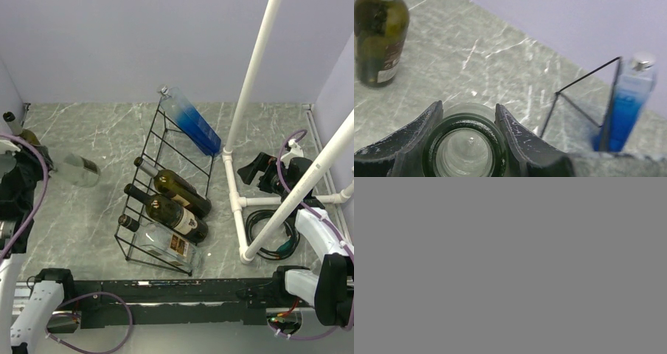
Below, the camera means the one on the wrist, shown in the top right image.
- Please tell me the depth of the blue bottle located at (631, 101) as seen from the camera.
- The depth is 504 mm.
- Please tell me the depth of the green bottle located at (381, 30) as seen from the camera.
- The depth is 285 mm.
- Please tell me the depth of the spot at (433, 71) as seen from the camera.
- The depth is 504 mm.
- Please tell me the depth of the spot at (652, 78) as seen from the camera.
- The depth is 466 mm.
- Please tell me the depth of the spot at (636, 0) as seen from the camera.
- The depth is 584 mm.
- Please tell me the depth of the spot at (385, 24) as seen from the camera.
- The depth is 282 mm.
